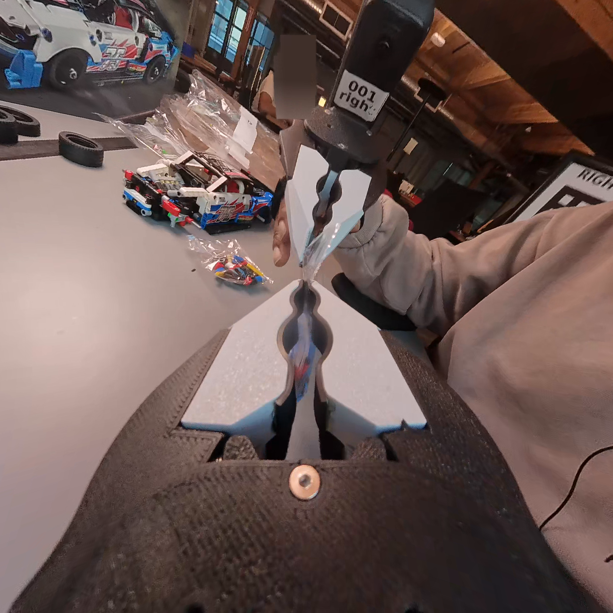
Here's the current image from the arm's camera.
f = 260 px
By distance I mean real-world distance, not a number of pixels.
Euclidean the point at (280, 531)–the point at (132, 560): 23 millimetres
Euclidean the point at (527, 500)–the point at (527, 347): 147 millimetres
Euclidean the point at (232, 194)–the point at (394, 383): 382 millimetres
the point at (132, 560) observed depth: 41 millimetres
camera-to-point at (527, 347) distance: 285 millimetres
